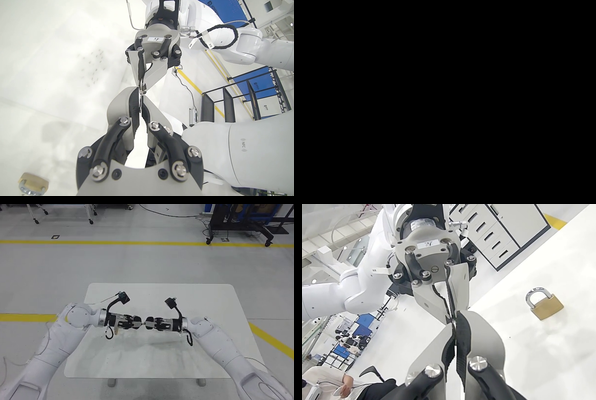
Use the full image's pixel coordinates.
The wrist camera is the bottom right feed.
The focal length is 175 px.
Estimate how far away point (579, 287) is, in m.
0.291
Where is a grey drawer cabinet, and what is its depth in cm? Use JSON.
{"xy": [500, 222], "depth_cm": 190.0}
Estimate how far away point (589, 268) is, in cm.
29.3
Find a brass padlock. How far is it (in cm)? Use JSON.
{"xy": [544, 304], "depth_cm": 29.6}
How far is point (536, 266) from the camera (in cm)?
42.1
